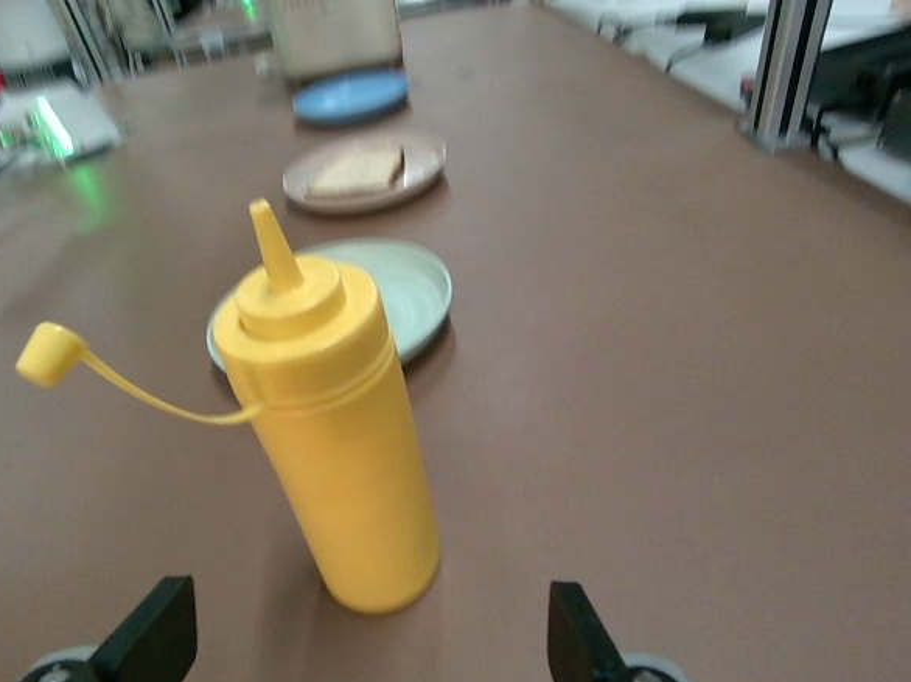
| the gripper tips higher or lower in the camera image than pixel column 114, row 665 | Higher. |
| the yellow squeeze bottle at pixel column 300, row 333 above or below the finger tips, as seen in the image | Above. |
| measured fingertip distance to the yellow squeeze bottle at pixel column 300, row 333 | 8 cm. |
